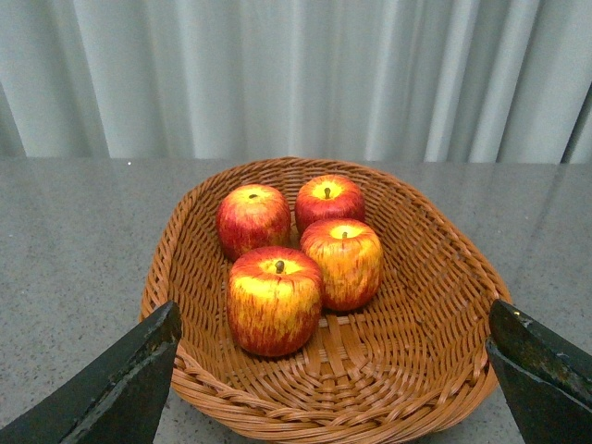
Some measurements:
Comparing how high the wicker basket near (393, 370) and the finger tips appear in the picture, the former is lower.
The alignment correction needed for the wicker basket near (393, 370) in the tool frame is 57 millimetres right and 138 millimetres down.
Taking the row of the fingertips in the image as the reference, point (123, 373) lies below it.
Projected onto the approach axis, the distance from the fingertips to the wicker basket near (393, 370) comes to 89 millimetres.
